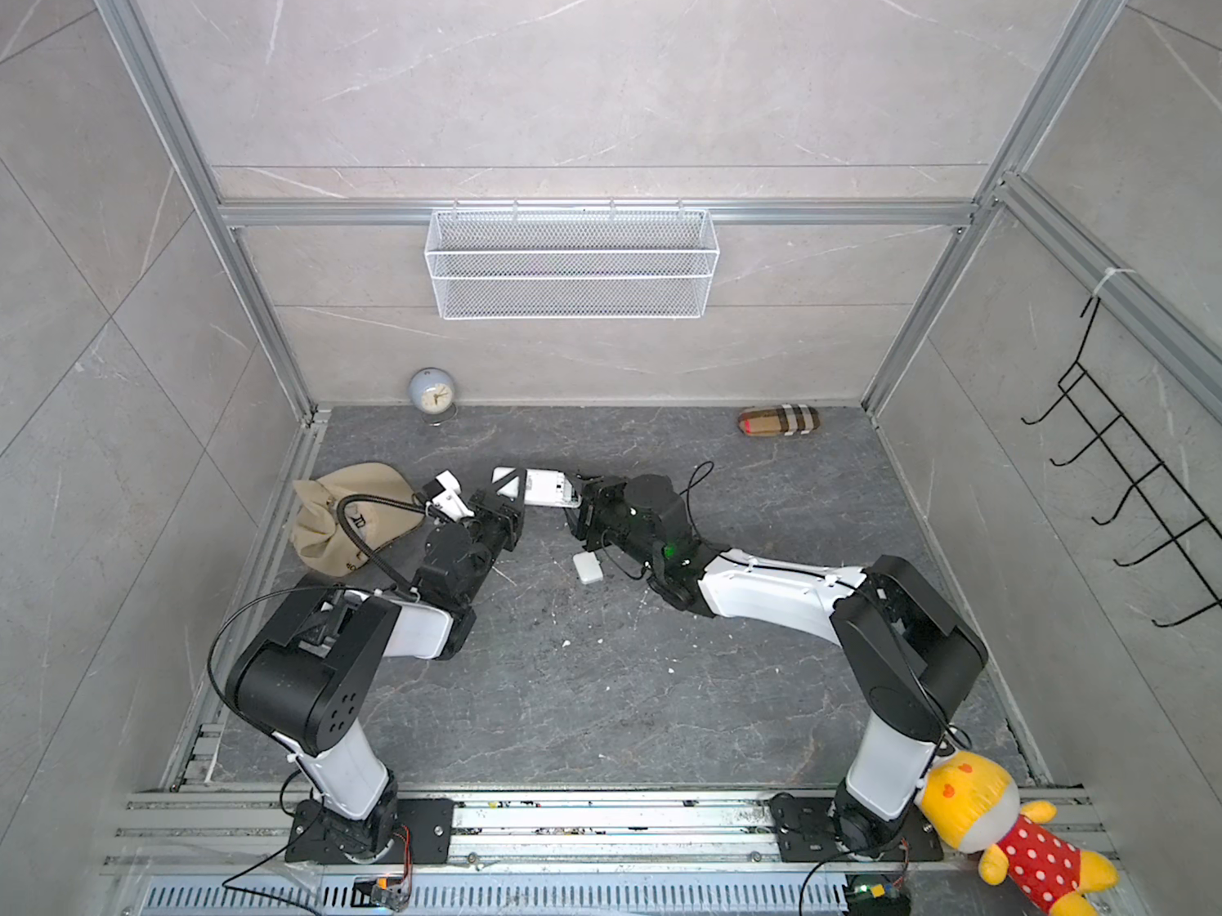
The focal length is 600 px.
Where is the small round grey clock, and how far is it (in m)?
(431, 389), 1.159 m
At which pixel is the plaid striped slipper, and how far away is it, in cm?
(790, 420), 116.2 cm
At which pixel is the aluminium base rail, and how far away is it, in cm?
(662, 855), 74.1 cm
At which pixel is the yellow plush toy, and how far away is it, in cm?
(973, 800), 70.9 cm
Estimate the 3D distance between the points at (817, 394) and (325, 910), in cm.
119.3
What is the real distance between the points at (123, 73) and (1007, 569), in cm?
143.2
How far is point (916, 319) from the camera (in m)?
1.087
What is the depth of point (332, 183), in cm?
90.9
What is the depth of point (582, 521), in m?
0.807
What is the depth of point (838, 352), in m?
1.175
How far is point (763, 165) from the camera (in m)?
0.890
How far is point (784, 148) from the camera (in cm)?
87.5
